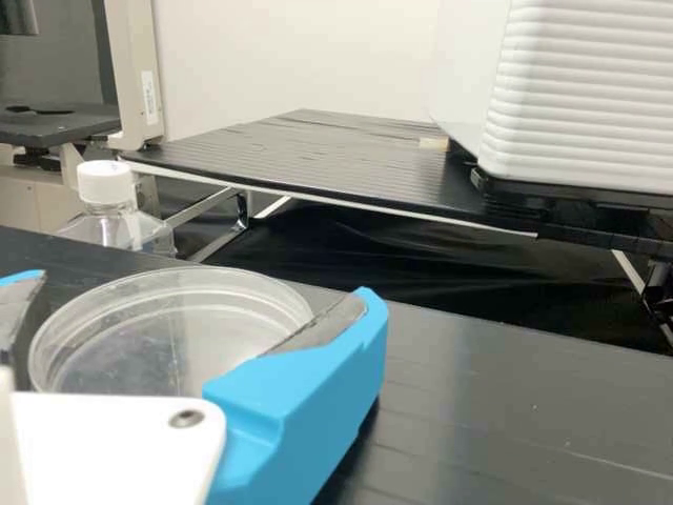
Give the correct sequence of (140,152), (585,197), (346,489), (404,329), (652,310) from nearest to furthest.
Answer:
1. (346,489)
2. (404,329)
3. (585,197)
4. (140,152)
5. (652,310)

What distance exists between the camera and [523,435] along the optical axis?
0.533 feet

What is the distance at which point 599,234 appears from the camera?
1.189 ft

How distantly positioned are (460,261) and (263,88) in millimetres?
646

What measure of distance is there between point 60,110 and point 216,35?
66.4cm

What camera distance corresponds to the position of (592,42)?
10.81 inches

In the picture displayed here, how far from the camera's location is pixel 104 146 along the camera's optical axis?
49.1 centimetres

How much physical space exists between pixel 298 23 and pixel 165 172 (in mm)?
720

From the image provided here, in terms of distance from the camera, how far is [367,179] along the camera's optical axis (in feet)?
1.526

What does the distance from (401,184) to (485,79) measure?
13.4 centimetres

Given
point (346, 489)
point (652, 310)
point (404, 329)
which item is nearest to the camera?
point (346, 489)

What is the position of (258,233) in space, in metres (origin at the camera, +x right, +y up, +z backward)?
(-0.132, 0.032, -0.802)

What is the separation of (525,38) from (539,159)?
0.073 metres

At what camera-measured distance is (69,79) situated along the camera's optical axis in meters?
1.183

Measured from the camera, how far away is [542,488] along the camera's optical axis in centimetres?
14.4

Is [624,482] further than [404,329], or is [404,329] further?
[404,329]

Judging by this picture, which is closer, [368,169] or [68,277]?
[68,277]

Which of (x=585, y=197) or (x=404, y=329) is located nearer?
(x=404, y=329)

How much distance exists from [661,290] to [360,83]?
706 mm

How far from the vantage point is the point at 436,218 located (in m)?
0.406

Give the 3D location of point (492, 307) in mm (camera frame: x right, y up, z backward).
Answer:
(208, -74, -631)

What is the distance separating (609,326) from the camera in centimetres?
57.8

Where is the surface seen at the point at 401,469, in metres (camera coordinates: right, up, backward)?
(0.020, -0.067, -0.146)
